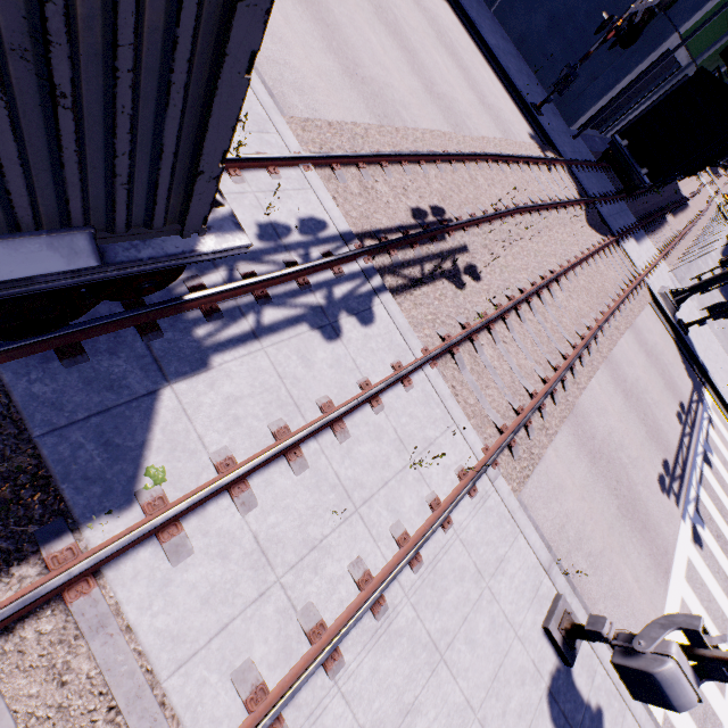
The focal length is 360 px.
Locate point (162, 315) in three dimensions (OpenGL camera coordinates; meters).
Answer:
(-2.43, 0.58, -4.38)

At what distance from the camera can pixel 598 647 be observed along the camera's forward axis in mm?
6207

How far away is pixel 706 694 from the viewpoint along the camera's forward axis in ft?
25.6

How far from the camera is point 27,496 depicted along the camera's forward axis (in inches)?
129

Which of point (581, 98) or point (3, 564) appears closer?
point (3, 564)

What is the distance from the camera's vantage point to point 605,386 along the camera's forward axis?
1082 centimetres

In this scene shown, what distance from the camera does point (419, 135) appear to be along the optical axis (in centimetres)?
1031

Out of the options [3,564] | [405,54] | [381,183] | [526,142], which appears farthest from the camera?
[526,142]

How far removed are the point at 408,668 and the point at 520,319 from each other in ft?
25.0

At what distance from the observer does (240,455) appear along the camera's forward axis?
169 inches

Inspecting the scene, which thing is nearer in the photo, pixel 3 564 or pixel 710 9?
pixel 3 564

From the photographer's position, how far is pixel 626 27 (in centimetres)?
1476

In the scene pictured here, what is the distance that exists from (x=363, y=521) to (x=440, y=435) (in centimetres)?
206

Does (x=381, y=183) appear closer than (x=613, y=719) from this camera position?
No

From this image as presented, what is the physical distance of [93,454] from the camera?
11.7ft

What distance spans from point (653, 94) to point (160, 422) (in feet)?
107

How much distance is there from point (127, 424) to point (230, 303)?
1982mm

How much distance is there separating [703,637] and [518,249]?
9.42 meters

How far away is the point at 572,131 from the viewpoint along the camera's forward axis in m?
19.9

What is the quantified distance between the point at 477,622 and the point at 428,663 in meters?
1.00

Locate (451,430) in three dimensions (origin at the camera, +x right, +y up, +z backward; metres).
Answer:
(1.51, -1.15, -6.31)

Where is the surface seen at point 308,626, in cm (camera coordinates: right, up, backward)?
(-60, -286, -397)

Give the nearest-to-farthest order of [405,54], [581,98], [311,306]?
[311,306] → [405,54] → [581,98]
